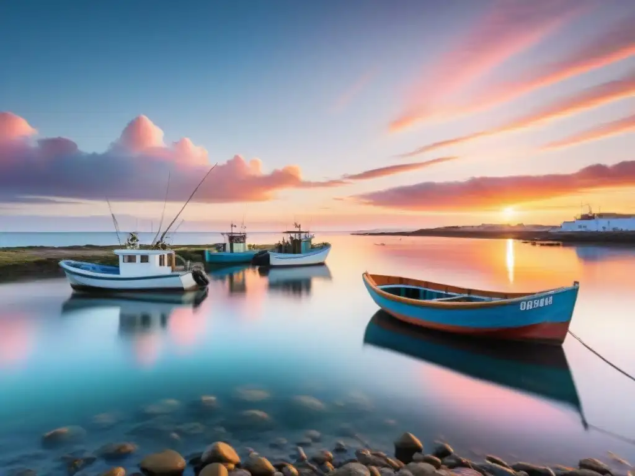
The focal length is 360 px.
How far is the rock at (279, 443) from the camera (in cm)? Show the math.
Edge pixels: (269, 443), (287, 443)
True size ≈ 37.1 cm
Apparent size = 287 - 269 = 18 px
Depth = focal length * true size / apparent size = 360 * 37.1 / 18 = 742.0 cm
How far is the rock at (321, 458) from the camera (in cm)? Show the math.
Edge pixels: (310, 458), (332, 455)
True size ≈ 40.1 cm
Apparent size = sqrt((332 - 310)^2 + (458 - 455)^2) = 22 px
Depth = focal length * true size / apparent size = 360 * 40.1 / 22 = 656.2 cm
